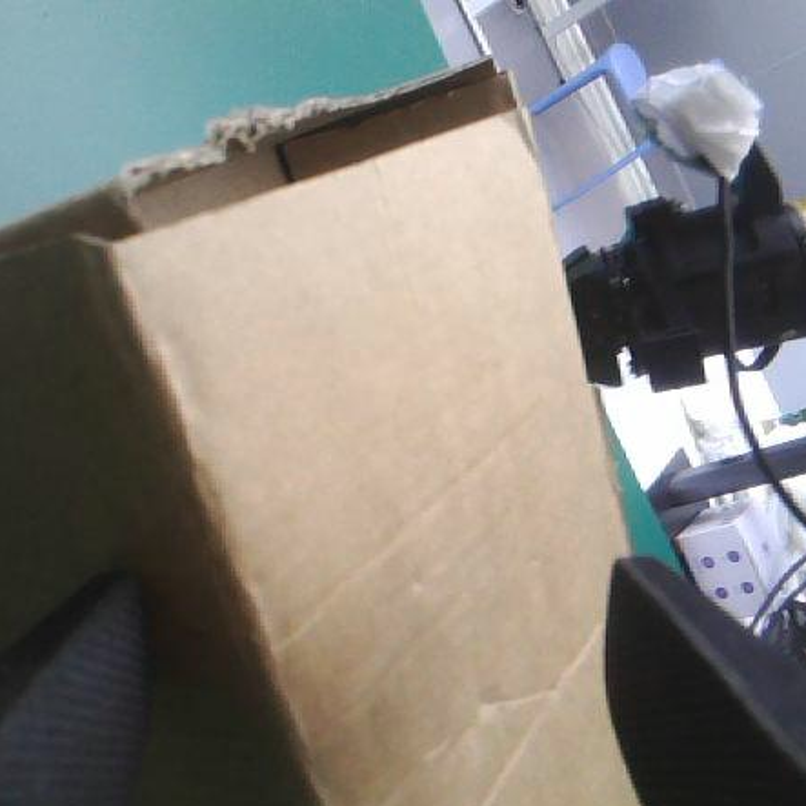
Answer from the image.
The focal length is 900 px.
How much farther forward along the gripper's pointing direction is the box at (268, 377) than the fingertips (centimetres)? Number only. 1.4
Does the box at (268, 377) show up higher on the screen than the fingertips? yes
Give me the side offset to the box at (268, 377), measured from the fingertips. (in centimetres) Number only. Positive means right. -1.5
